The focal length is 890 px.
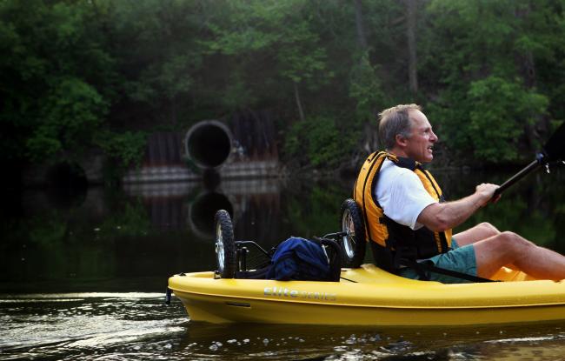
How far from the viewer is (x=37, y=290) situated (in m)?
7.66

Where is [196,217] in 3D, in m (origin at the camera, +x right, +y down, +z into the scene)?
(-1.40, 0.61, 14.52)

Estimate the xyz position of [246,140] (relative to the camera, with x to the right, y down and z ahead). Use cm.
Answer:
(-121, -134, 2969)

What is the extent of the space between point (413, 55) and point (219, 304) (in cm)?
2531

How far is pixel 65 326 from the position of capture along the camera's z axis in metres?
5.95

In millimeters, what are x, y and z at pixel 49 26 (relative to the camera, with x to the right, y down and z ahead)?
(-7611, -5036, 29047)

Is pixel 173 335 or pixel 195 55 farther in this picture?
pixel 195 55

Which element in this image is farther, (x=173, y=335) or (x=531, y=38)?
(x=531, y=38)

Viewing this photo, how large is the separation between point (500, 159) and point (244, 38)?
943cm

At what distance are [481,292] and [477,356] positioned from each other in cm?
69

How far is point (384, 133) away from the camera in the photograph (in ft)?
18.5

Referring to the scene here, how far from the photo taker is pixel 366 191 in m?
5.63

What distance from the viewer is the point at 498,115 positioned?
26016mm

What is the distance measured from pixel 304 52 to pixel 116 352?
2645 cm

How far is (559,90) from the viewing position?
92.8 feet

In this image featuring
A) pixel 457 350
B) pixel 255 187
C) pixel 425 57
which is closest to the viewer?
pixel 457 350

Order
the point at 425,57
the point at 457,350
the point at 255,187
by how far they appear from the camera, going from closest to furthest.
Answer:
the point at 457,350
the point at 255,187
the point at 425,57

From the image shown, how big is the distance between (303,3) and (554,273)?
26.1 meters

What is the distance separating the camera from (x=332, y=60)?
31422 mm

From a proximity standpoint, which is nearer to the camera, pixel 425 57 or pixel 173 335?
pixel 173 335

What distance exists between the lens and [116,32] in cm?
3092

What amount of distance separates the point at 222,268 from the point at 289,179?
2274 centimetres

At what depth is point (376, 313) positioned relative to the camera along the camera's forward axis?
216 inches
